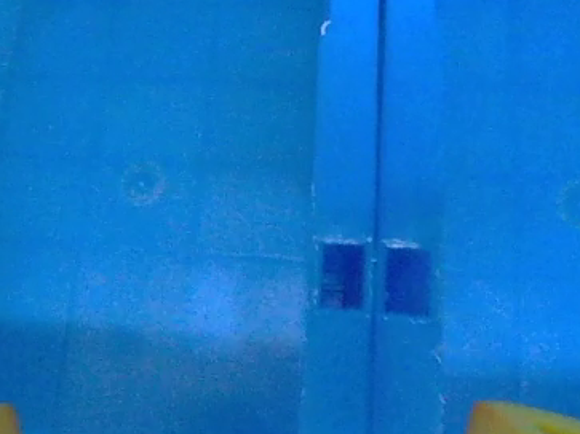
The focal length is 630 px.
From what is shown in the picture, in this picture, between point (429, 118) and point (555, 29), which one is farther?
point (555, 29)

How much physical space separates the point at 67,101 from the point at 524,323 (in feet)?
0.592

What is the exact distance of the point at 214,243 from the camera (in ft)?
0.721

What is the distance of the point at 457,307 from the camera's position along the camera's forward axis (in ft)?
0.692

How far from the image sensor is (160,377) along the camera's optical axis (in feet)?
0.688

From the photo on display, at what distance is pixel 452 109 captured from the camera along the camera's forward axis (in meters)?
0.228

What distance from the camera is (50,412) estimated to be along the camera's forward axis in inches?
8.18

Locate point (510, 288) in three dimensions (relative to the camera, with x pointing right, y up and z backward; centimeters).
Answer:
(7.2, -2.3, -21.2)

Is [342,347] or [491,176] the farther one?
[491,176]

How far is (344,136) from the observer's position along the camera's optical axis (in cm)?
11.2

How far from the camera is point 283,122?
0.228m

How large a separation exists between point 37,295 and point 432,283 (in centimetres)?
16.1

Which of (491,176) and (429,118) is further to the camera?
(491,176)

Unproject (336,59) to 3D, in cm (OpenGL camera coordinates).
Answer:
(0.8, 2.9, -11.6)

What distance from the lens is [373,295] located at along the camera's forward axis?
10.6cm

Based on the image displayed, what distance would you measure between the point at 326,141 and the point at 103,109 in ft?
0.478

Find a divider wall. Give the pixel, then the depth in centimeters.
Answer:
[358,133], 11.2 centimeters
